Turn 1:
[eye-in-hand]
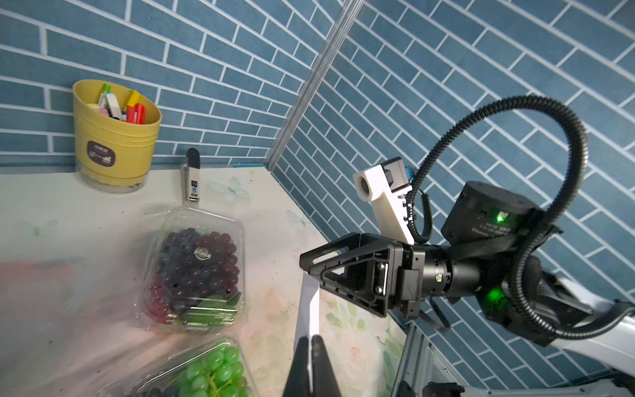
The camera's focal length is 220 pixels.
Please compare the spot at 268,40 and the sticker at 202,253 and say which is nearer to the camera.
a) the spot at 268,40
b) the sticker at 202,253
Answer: b
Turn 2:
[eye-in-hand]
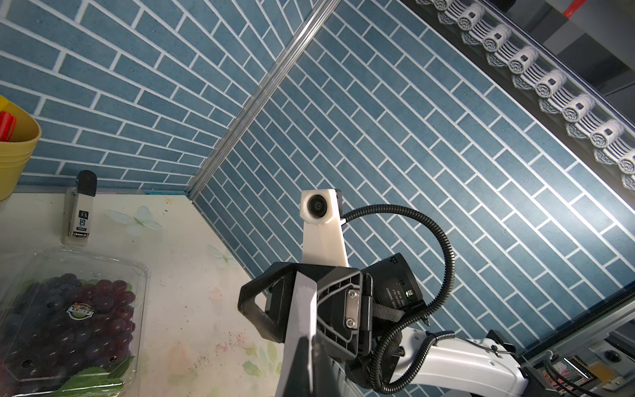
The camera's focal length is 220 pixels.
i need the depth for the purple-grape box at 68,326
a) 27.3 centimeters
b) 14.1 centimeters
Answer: a
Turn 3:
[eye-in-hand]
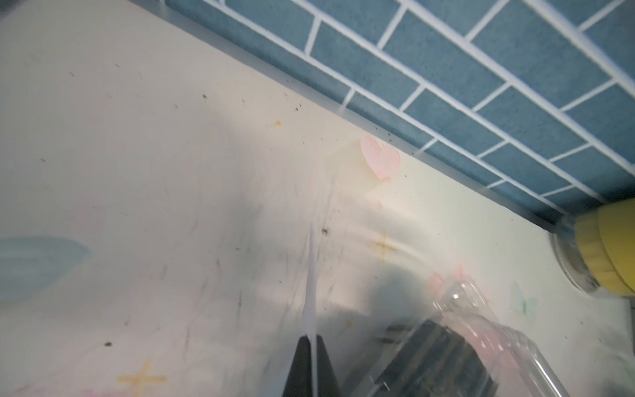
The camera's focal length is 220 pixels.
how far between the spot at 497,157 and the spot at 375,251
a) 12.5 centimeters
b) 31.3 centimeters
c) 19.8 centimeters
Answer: c
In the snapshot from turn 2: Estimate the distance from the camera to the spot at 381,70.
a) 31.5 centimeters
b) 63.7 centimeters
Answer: b
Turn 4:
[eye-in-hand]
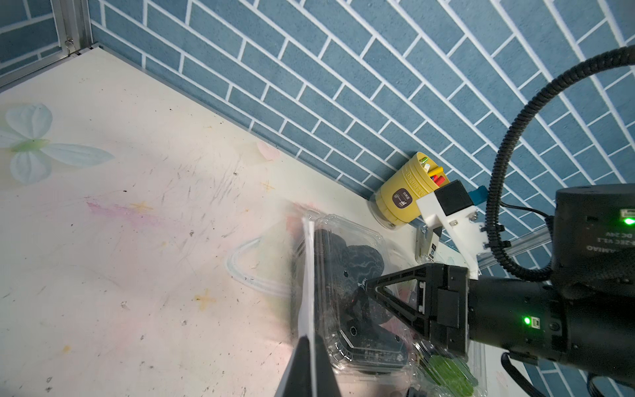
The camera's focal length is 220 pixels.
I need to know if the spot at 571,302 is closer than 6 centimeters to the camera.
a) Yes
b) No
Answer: b
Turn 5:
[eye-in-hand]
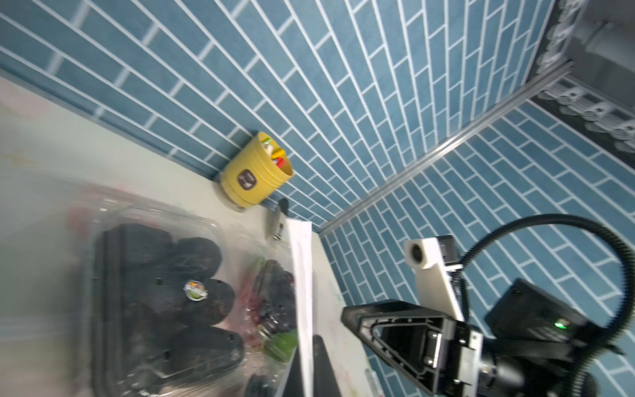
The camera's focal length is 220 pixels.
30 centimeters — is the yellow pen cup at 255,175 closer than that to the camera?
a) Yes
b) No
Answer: b
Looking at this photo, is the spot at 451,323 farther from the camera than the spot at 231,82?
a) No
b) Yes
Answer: a
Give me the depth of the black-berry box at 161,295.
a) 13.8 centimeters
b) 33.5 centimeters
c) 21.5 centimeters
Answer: c
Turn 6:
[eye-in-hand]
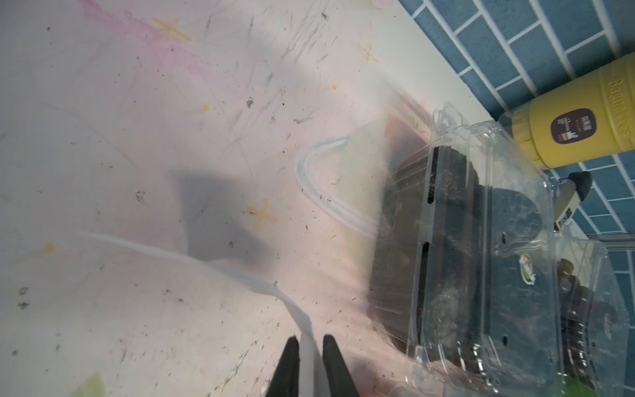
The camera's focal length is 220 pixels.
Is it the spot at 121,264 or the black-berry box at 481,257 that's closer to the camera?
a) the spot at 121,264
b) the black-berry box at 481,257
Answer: a
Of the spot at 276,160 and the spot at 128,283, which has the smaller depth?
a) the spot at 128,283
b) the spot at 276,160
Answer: a
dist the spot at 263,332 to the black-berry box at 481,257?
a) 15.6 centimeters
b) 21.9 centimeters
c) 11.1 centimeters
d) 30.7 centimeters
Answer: a
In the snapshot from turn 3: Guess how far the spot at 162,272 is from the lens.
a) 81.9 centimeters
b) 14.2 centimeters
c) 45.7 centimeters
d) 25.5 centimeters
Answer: b
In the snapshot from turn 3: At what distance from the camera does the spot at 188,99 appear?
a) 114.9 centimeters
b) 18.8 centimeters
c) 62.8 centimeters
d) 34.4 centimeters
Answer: b
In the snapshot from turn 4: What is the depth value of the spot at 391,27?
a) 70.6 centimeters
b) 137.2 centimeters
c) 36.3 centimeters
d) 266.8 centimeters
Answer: c
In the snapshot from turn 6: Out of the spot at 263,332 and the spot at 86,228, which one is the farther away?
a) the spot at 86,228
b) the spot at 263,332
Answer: b
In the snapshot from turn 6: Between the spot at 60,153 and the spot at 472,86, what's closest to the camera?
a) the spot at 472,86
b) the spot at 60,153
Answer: b
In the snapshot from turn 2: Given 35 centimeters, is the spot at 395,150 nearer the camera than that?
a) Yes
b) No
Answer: b
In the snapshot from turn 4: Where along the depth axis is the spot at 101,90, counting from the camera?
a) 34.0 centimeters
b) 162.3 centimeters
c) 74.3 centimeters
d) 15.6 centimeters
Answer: a
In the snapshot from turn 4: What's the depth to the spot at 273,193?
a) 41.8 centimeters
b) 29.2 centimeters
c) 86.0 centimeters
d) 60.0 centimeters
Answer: a
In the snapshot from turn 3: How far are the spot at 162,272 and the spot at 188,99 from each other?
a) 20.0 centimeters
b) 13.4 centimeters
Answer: b
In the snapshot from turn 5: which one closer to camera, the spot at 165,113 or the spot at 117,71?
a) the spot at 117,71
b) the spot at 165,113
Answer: a
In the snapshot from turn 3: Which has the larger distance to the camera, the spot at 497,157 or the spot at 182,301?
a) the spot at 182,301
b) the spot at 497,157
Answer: b
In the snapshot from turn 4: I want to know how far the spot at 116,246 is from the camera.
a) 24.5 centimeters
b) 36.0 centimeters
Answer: a
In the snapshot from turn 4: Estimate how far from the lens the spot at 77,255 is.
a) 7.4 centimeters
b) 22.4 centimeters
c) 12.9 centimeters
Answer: b
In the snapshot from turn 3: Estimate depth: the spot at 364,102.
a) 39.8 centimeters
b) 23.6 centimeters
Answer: b
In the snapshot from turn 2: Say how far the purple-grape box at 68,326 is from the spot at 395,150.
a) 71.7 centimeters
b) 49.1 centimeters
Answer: a
